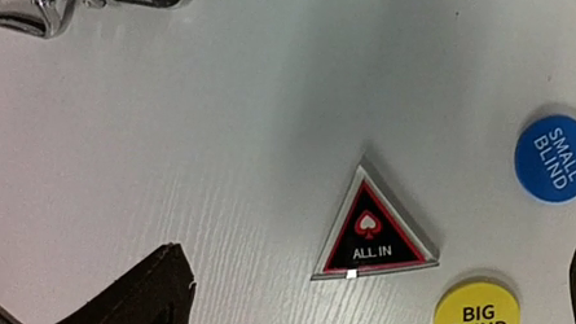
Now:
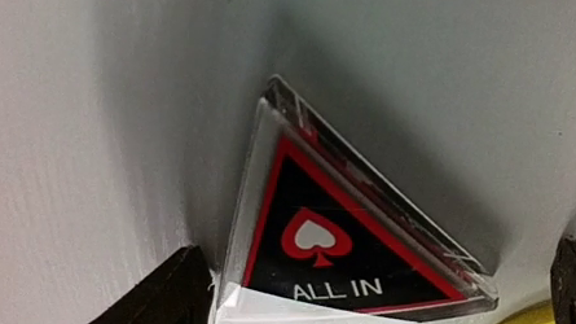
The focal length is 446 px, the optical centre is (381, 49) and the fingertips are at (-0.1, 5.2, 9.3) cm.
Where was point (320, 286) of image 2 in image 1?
[366, 250]
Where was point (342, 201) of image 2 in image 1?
[380, 207]
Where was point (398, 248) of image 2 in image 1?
[400, 231]
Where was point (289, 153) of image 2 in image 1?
[365, 186]
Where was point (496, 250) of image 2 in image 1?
[440, 244]
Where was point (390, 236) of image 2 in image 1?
[398, 225]
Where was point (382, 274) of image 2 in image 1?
[392, 243]
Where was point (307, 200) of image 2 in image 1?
[368, 207]
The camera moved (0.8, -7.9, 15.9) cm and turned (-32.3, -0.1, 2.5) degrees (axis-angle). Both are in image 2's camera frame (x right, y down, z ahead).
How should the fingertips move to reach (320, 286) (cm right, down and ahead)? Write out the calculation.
Match in image 1: (366, 250)
Lens distortion: large, but it has little effect on this depth
Without the rotation = (366, 250) rotated by (32.3, 0.1, -2.5) degrees = (371, -14)
Disparity in y = -14 - 286 = -300 px
Pixels from centre = -14 - 49 = -63 px
Depth = (focal length · move down - pixels from centre · move ahead) / disparity = (446 · (-7.9) - (-63) · 15.9) / (-300) = (-3523.4 - (-1001.7)) / (-300) = -2521.7 / (-300) = 8.4 cm
Right of the camera ≈ -1.3 cm
Down from the camera ≈ 5.0 cm
From the fingertips = (right, down, depth) - fingertips = (-1.3, 5.0, 8.4) - (-0.1, 5.2, 9.3) = (-1.2, -0.2, -0.9) cm
Between the fingers? yes
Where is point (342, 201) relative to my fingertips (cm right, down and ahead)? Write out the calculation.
Match in image 1: (380, 207)
Lens distortion: small
Without the rotation = (380, 207) rotated by (32.3, 0.1, -2.5) degrees = (382, -52)
Disparity in y = -52 - 201 = -253 px
Pixels from centre = -52 - 49 = -101 px
Depth = (focal length · move down - pixels from centre · move ahead) / disparity = (446 · (-7.9) - (-101) · 15.9) / (-253) = (-3523.4 - (-1605.9)) / (-253) = -1917.5 / (-253) = 7.6 cm
Right of the camera = (x - centre x) · depth / focal length = (342 - 381) · 7.6 / 446 = -0.7 cm
Down from the camera = (y - centre y) · depth / focal length = (201 - 49) · 7.6 / 446 = 2.6 cm
From the fingertips = (right, down, depth) - fingertips = (-0.7, 2.6, 7.6) - (-0.1, 5.2, 9.3) = (-0.6, -2.6, -1.7) cm
Between the fingers? no
